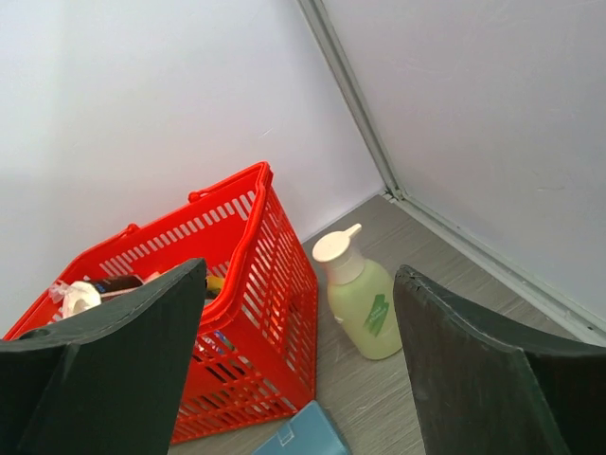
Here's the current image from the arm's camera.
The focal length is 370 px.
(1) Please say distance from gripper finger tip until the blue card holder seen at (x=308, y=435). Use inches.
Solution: Distance is 14.1 in.
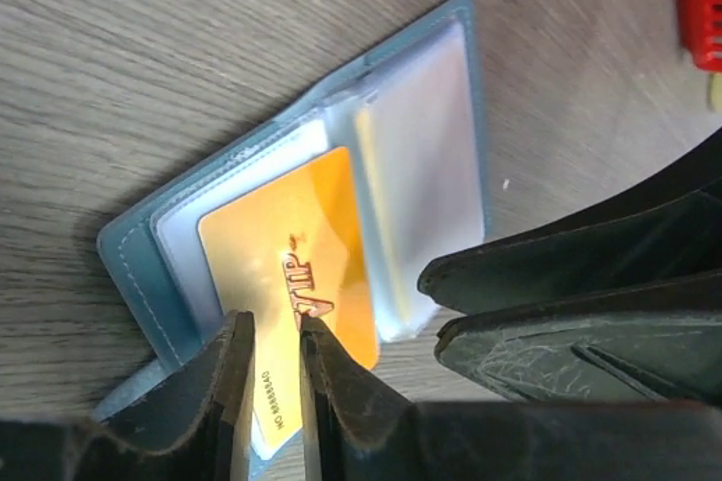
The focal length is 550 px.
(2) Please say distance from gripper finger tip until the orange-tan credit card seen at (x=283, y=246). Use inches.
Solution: Distance is 0.9 in.
